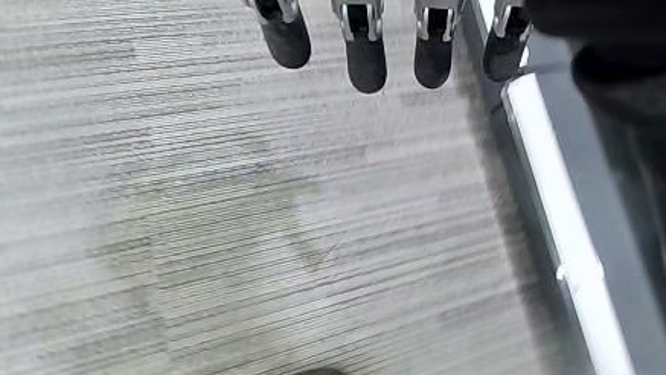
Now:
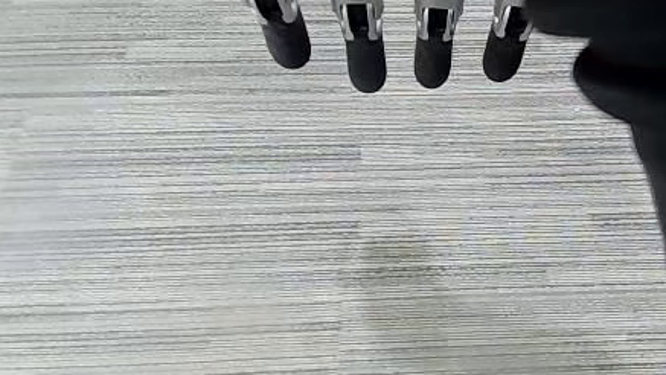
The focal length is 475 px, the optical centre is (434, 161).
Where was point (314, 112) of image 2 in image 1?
[61, 4]
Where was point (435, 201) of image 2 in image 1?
[237, 99]
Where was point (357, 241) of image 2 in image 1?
[152, 152]
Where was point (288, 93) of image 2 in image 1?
out of view
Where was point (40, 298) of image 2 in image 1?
out of view
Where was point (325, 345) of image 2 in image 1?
[135, 263]
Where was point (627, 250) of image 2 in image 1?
[430, 124]
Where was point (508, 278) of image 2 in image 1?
[324, 165]
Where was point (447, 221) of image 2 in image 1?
[254, 118]
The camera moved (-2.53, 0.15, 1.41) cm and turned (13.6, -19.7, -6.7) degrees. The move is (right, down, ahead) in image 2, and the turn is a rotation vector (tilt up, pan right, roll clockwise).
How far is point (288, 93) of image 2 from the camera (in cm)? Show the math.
In image 1: out of view, so can't triangulate
Estimated depth ≈ 62.7 cm
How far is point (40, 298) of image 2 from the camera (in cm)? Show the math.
In image 1: out of view, so can't triangulate
Estimated depth ≈ 49.8 cm
